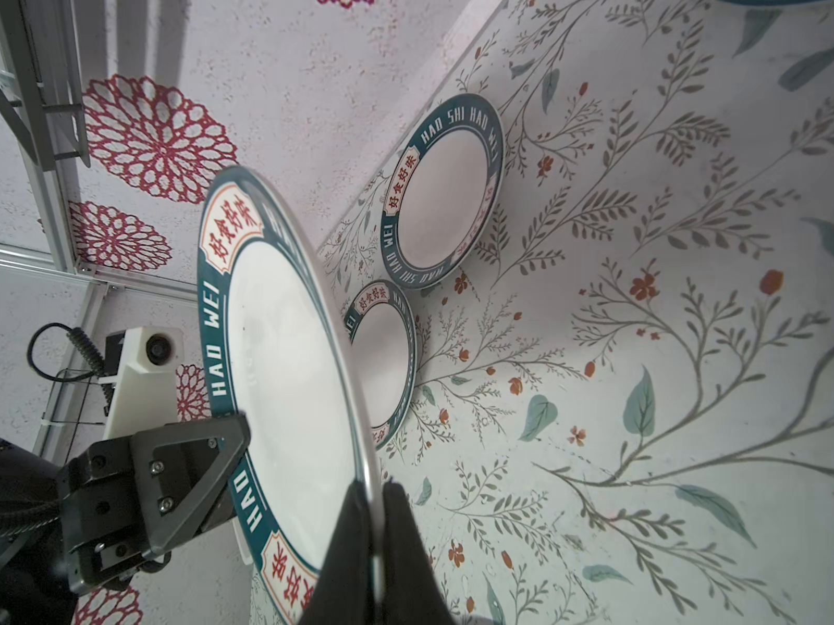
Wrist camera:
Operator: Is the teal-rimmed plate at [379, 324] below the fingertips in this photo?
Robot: no
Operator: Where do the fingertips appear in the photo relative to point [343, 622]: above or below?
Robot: above
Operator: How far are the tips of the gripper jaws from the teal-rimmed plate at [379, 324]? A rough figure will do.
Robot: 32 cm
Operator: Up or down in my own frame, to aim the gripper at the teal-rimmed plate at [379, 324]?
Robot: down
